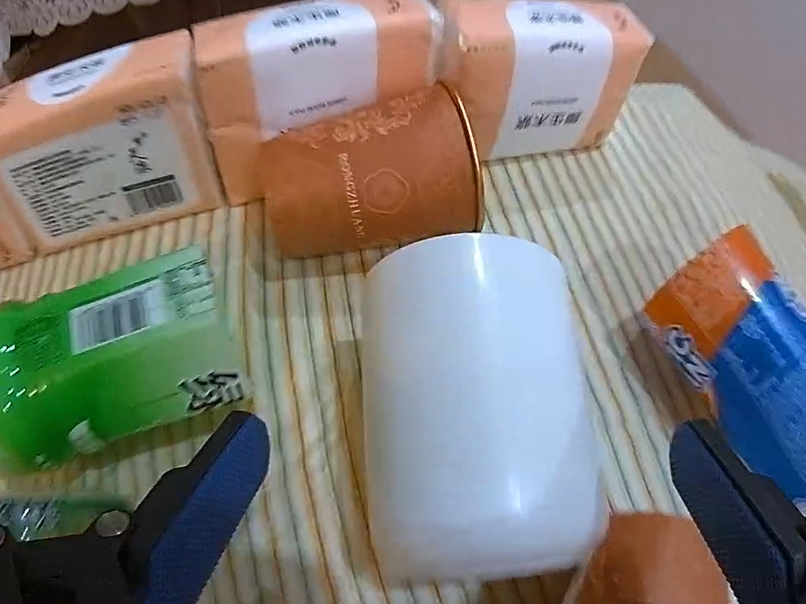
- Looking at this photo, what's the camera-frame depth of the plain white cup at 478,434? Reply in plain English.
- The camera sees the plain white cup at 478,434 at a depth of 12.5 centimetres.
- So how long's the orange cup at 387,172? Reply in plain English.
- The physical length of the orange cup at 387,172 comes to roughly 8.6 centimetres.
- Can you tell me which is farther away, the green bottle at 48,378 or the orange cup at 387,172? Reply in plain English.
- As for the green bottle at 48,378 and the orange cup at 387,172, the farther away is the orange cup.
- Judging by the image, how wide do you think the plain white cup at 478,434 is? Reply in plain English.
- The true width of the plain white cup at 478,434 is 6.6 centimetres.
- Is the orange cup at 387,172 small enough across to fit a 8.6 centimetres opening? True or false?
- true
